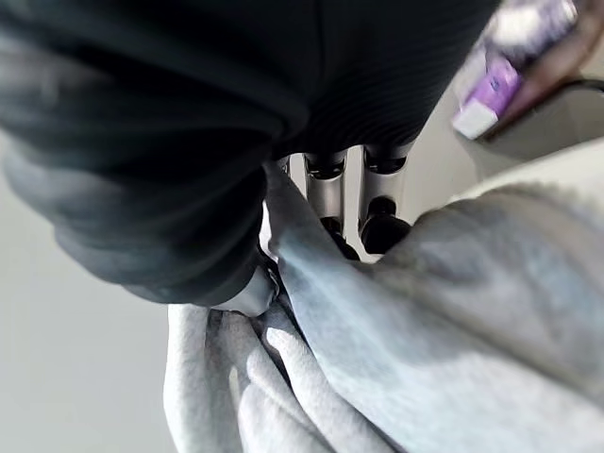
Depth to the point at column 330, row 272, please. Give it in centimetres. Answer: Around 9.6 centimetres.
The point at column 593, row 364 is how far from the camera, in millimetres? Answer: Maybe 72 millimetres.
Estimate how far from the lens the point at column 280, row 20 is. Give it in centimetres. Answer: Around 4.7 centimetres.
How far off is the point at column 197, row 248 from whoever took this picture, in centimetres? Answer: 6.7 centimetres from the camera.
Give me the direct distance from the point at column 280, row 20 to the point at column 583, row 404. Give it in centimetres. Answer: Close to 9.9 centimetres.
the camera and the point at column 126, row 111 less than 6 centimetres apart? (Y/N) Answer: Y
